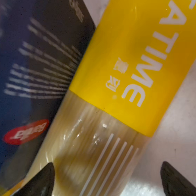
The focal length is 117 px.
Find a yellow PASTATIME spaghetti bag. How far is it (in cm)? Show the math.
Position in the image: (126, 69)
Edges: (78, 68), (163, 114)
Apparent size = √((163 − 78)² + (114 − 68)²) = 97 px
Real size ≈ 7.5 cm
Distance from the camera = focal length × real size ÷ apparent size = 117 × 7.5 ÷ 97 = 9.0 cm
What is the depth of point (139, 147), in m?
0.089
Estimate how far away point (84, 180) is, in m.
0.094
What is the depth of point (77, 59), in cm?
10.3
